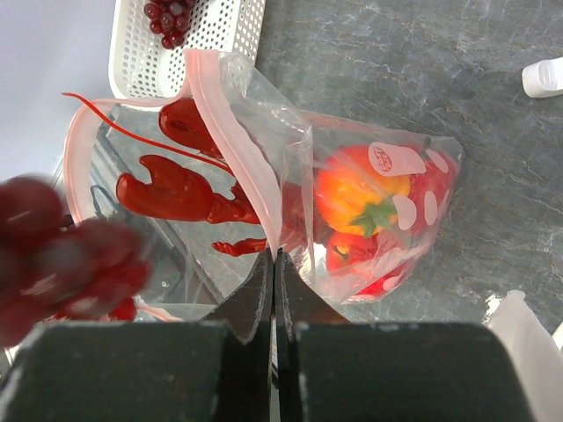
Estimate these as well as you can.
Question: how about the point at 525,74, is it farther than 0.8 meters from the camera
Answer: Nope

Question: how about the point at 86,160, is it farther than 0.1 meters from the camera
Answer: Yep

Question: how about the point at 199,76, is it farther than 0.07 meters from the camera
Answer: Yep

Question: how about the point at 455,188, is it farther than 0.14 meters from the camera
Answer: Yep

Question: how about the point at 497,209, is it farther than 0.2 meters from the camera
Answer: Yep

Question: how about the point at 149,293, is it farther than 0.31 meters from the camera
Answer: Yep

